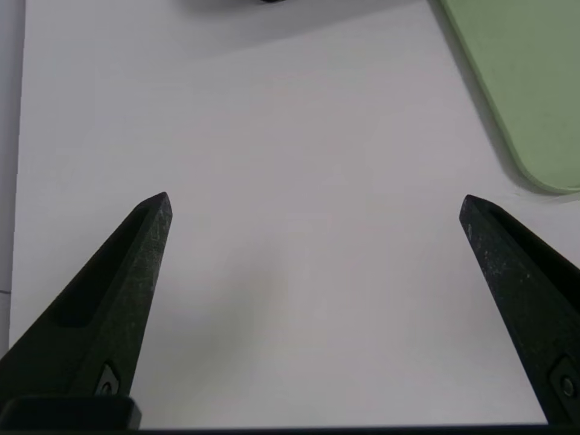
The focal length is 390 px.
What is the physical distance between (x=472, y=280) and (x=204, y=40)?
32.8 cm

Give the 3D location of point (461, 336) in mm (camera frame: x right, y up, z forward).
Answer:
(118, -82, 268)

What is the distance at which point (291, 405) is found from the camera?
0.876 ft

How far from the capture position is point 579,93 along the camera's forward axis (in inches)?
12.44

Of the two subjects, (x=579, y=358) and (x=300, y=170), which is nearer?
(x=579, y=358)

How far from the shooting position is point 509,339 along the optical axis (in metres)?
0.263

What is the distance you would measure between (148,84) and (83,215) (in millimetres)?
140

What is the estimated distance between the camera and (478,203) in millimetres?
114

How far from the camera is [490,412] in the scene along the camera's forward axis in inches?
9.86

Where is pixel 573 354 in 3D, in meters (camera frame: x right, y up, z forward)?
(0.055, -0.027, 0.075)

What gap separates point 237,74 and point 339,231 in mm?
183

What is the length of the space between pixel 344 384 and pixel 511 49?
0.312 m

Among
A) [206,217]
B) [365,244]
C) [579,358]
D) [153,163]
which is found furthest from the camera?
[153,163]

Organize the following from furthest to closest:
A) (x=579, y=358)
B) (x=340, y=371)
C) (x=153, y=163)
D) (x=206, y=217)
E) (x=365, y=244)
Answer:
1. (x=153, y=163)
2. (x=206, y=217)
3. (x=365, y=244)
4. (x=340, y=371)
5. (x=579, y=358)

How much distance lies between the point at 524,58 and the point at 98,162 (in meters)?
0.387

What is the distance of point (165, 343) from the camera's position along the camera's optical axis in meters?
0.292

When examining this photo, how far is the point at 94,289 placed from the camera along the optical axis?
0.082m

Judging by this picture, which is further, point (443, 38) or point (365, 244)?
point (443, 38)

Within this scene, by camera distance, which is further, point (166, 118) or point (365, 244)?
point (166, 118)

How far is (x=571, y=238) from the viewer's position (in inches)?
11.03

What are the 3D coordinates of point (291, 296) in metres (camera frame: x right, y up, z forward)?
(0.001, -0.060, 0.292)

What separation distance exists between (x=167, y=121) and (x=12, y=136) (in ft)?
0.537

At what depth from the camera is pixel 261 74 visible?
0.365 m
